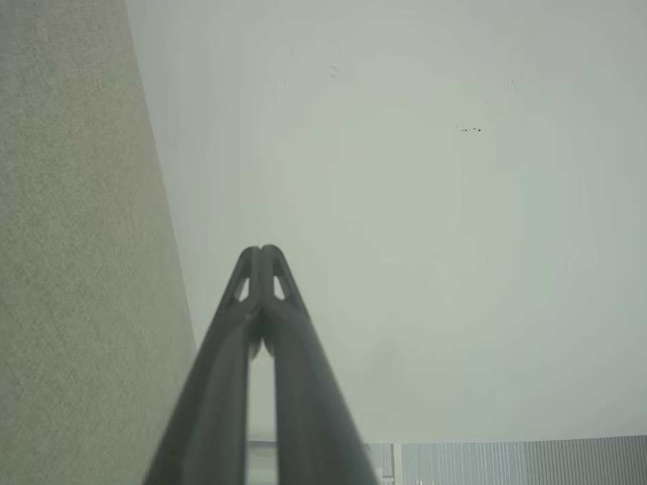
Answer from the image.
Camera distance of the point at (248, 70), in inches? 18.2 inches
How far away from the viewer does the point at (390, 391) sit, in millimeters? 820 millimeters
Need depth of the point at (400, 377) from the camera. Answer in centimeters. 79.5 centimeters
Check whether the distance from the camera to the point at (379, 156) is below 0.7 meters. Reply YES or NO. YES
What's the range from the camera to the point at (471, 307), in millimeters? 686 millimeters
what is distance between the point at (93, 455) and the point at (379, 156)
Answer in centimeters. 49.2 centimeters
